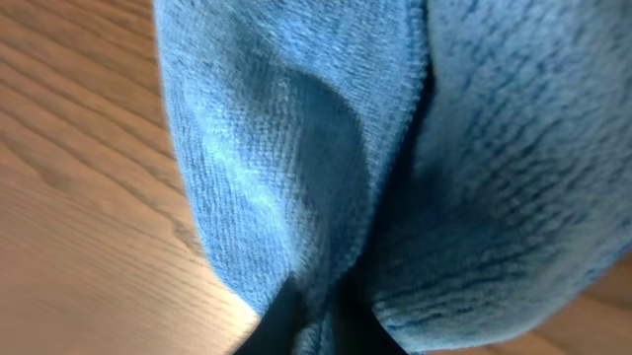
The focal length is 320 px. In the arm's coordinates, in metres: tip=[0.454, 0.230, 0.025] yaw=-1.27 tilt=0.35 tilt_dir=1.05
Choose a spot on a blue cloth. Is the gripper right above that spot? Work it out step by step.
Blue cloth: at (409, 124)
Spot straight below the gripper: (335, 247)
Error right in the picture: about 0.026 m
Error up in the picture: about 0.050 m
Picture right, in the arm's axes = (cos(yaw), sin(yaw)) = (cos(-1.27), sin(-1.27)) = (0.296, -0.955)
Picture up, in the arm's axes = (-sin(yaw), cos(yaw)) = (0.955, 0.296)
Move = error right * picture right + error up * picture up = 0.026 * (0.296, -0.955) + 0.050 * (0.955, 0.296) = (0.055, -0.010) m
Goal = tip + move = (0.454, 0.230) + (0.055, -0.010) = (0.509, 0.220) m
Length of the move = sqrt(0.055^2 + (-0.010)^2) = 0.056 m
Lined up (within 0.02 m)? 0.056 >= 0.02, so no
